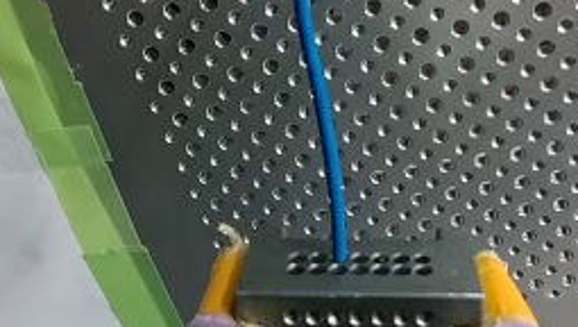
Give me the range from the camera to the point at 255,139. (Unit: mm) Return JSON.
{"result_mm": 392}
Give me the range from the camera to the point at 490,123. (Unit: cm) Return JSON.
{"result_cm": 36.4}
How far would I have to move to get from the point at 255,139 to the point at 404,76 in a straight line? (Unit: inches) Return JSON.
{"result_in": 3.7}
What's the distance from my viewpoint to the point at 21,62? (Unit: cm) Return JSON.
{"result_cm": 38.3}
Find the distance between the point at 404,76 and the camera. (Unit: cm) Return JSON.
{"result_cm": 35.5}
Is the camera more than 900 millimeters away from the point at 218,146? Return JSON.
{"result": false}
